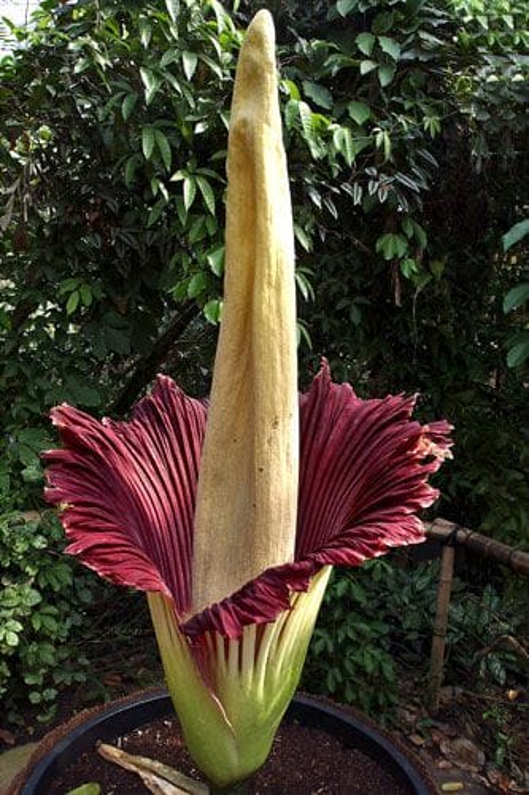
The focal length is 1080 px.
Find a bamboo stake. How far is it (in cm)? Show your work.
Pixel: (440, 627)
Opposite edges: (432, 709), (448, 544)
Apparent span = √((448 - 432)² + (709 - 544)²) = 166 px
Physical span ≈ 64.8 cm
Depth = focal length · physical span / apparent span = 1080 · 64.8 / 166 = 421.6 cm
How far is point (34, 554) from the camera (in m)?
4.118
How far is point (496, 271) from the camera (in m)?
4.837
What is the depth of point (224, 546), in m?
2.596
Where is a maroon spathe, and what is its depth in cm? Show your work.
Pixel: (162, 490)
Opposite edges: (48, 500), (439, 465)
Apparent span = √((439 - 48)² + (500 - 465)²) = 393 px
Physical span ≈ 96.5 cm
Depth = focal length · physical span / apparent span = 1080 · 96.5 / 393 = 265.2 cm
